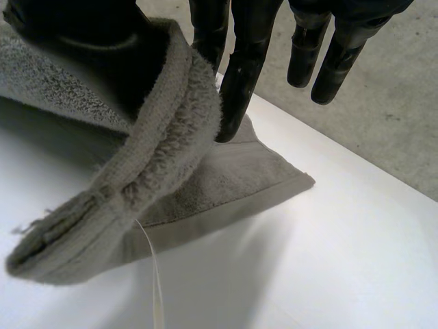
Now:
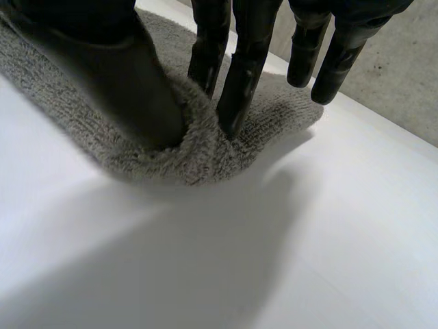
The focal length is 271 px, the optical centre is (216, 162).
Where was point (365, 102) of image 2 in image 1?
[294, 113]
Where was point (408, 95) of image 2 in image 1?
[326, 107]
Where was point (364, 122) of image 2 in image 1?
[288, 131]
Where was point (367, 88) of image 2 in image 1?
[295, 101]
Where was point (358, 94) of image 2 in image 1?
[288, 106]
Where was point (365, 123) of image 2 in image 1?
[288, 132]
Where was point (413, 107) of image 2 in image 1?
[330, 117]
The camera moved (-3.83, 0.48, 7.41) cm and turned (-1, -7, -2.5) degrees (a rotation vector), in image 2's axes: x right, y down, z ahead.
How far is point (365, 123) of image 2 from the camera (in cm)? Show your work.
Same point in image 1: (288, 132)
Lens distortion: small
Corrected for the turn = (288, 132) rotated by (1, 7, 2.5) degrees = (326, 130)
Shift in x = 326 - 365 = -39 px
Pixels from centre = 326 - 216 = 110 px
Depth = (focal length * move right - pixels from centre * move ahead) / shift = (271 * (-3.83) - 110 * 7.41) / (-39) = (-1037.93 - 815.1) / (-39) = -1853.03 / (-39) = 47.5 cm
